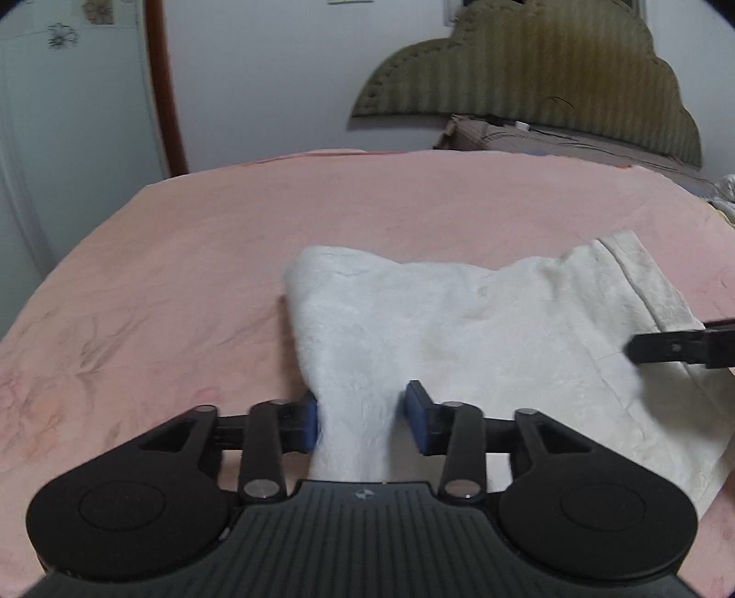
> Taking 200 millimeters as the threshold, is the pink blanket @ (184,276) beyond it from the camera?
Yep
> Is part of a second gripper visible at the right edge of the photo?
Yes, a dark gripper tip.
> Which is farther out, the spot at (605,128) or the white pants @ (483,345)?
The spot at (605,128)
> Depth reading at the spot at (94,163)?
753 millimeters
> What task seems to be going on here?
A white cloth item is being handled with grippers, perhaps to fold or straighten it.
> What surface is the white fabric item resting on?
It is on a wide, flat surface covered in pink fabric, which looks like a bed.
